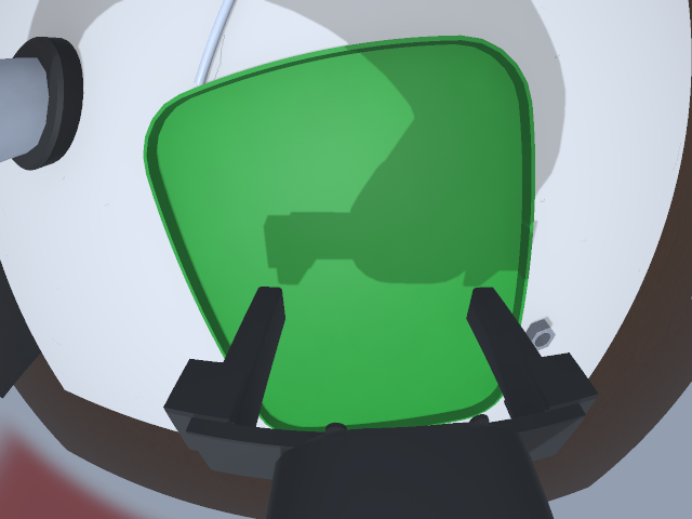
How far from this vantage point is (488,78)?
0.386 ft

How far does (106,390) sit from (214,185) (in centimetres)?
28.5

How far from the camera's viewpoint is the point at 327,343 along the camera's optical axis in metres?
0.190

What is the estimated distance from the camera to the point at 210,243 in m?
0.160

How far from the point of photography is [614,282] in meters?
0.170

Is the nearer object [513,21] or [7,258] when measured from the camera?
[513,21]

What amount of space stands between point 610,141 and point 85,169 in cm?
32.2

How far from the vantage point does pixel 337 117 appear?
0.427 ft

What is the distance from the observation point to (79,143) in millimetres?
134

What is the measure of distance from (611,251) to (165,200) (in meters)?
0.282

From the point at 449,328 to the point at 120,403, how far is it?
0.345 meters

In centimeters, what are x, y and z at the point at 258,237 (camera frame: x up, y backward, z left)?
(1.2, -15.8, 4.6)

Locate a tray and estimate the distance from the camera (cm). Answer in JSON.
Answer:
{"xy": [356, 220], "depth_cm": 15.3}

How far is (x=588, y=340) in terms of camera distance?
0.195 meters

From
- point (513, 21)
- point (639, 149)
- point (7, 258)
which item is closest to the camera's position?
point (513, 21)

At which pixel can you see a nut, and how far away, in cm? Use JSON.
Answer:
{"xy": [536, 331], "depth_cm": 17.7}

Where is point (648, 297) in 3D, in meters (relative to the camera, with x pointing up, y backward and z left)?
(-0.246, -1.297, -1.937)

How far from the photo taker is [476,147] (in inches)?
5.26

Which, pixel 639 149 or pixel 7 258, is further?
pixel 7 258
